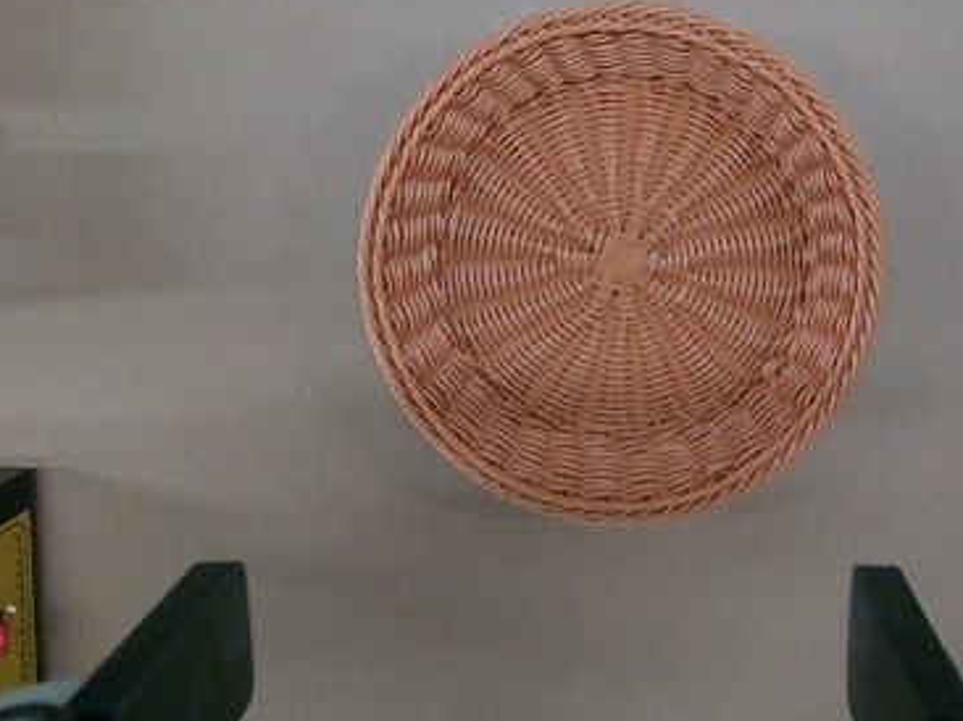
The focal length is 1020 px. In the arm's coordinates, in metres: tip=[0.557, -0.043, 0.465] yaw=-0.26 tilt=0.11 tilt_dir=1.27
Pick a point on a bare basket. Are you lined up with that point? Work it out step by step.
Bare basket: pixel (622, 259)
Spot straight below the gripper: (606, 295)
Gap right in the image: about 0.010 m
Gap up in the image: about 0.021 m
Image right, in the arm's axes = (cos(yaw), sin(yaw)) = (cos(-0.26), sin(-0.26)) = (0.966, -0.257)
Image up, in the arm's axes = (-sin(yaw), cos(yaw)) = (0.257, 0.966)
Move = gap right * image right + gap up * image up = 0.010 * (0.966, -0.257) + 0.021 * (0.257, 0.966) = (0.015, 0.018) m
Target = tip + move = (0.557, -0.043) + (0.015, 0.018) = (0.572, -0.025) m
Length of the move = sqrt(0.015^2 + 0.018^2) = 0.023 m
Lined up (within 0.02 m)? 0.023 >= 0.02, so no
